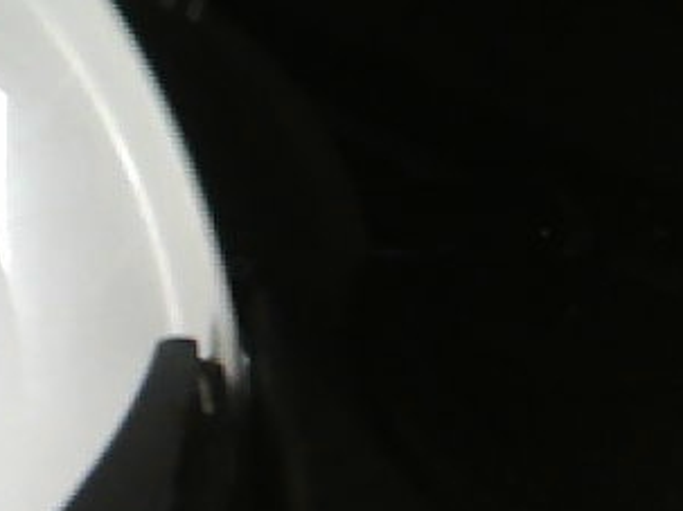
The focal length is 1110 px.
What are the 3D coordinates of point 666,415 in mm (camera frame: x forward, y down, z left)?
(182, 24, -49)

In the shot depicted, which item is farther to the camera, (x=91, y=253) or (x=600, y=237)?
(x=600, y=237)

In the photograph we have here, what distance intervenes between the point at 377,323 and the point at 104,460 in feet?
0.353

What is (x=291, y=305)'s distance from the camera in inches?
7.12

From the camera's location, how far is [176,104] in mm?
173

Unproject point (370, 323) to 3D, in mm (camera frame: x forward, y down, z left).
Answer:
(183, 11, -5)

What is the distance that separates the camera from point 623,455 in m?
0.182

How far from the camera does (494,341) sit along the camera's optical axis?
183mm

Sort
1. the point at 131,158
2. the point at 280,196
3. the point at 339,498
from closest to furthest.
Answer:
1. the point at 339,498
2. the point at 131,158
3. the point at 280,196

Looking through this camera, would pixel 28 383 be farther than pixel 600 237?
No

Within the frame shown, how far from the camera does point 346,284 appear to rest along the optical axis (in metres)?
0.183

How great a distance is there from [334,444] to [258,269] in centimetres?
10.8

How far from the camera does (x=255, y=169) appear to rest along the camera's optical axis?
178mm

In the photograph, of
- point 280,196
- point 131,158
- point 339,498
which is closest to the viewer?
point 339,498

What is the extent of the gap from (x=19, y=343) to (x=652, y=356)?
9.9 cm

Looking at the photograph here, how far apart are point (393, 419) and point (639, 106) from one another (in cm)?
6.3

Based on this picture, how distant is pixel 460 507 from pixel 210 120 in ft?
0.234

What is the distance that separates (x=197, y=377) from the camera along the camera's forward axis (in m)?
0.084

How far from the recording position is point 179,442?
0.253ft

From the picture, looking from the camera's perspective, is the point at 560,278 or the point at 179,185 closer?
the point at 179,185

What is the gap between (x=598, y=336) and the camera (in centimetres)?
18.2

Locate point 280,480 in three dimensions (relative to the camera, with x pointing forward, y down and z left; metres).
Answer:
(0.069, 0.013, 0.004)
